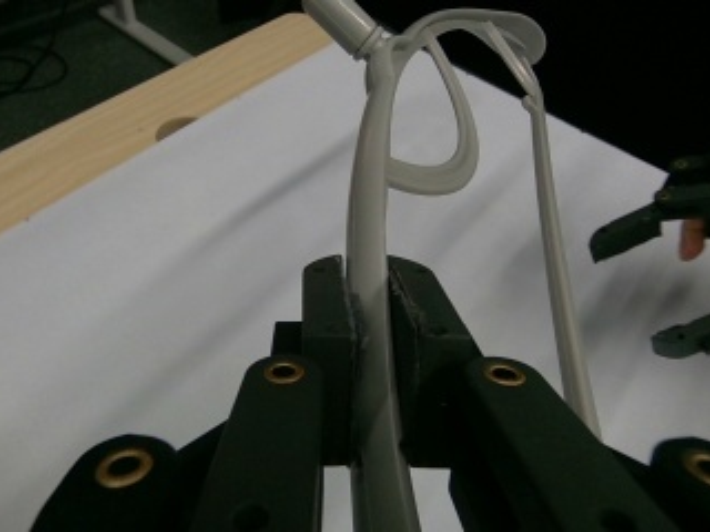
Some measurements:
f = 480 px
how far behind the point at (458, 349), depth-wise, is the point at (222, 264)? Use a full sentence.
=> Depth-wise, the point at (222, 264) exceeds the point at (458, 349) by 9.7 inches.
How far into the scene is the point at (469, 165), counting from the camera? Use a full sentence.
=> The camera sees the point at (469, 165) at a depth of 6.6 inches.
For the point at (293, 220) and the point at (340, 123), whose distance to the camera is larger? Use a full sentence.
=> Checking the point at (293, 220) against the point at (340, 123), the farther from the camera turns out to be the point at (340, 123).
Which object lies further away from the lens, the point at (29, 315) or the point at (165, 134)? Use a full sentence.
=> Out of the point at (29, 315) and the point at (165, 134), the one further from the camera is the point at (165, 134).
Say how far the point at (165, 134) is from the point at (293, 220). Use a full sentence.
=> The segment joining the point at (165, 134) and the point at (293, 220) has a length of 6.2 inches.
